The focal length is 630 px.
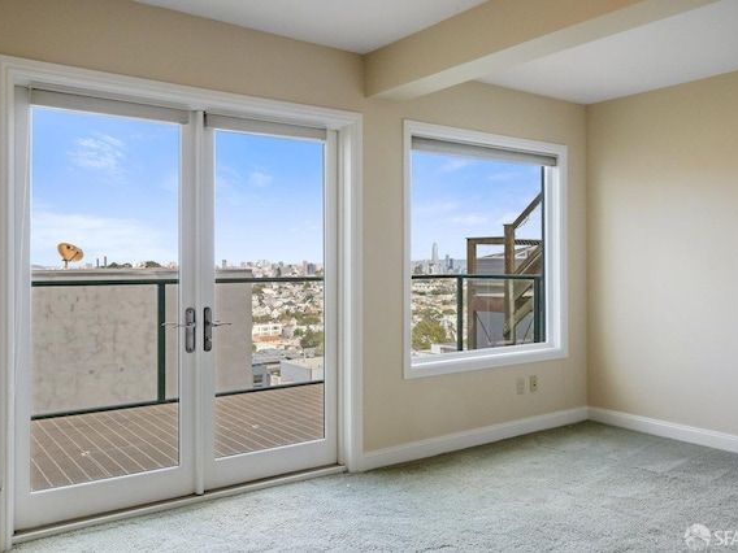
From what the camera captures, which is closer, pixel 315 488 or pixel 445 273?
pixel 315 488

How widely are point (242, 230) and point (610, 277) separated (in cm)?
305

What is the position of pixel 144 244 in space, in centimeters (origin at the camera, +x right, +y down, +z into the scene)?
(-119, -17, 340)

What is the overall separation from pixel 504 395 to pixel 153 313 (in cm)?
261

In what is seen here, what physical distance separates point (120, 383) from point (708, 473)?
3499mm

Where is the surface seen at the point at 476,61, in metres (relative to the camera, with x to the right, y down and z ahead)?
(0.56, -1.11, 3.28)

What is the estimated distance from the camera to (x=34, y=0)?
9.69 feet

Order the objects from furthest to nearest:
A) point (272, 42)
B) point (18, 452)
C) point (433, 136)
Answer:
point (433, 136) → point (272, 42) → point (18, 452)

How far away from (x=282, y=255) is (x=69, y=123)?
1.33 metres

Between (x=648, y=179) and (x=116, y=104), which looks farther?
(x=648, y=179)

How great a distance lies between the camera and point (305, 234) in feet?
12.9

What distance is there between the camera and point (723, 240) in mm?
4387

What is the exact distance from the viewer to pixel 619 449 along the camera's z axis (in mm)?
4370

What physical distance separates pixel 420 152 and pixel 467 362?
151 centimetres

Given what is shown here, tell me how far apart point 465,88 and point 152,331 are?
268 centimetres

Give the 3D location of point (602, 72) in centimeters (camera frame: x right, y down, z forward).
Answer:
(160, -140, 432)

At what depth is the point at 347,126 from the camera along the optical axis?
3959mm

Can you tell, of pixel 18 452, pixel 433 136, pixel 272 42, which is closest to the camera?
pixel 18 452

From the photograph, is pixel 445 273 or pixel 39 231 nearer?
pixel 39 231

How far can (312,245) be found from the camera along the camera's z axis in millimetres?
3964

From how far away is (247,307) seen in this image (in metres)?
3.73

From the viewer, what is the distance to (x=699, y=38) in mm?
3656

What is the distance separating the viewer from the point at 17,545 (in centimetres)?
293
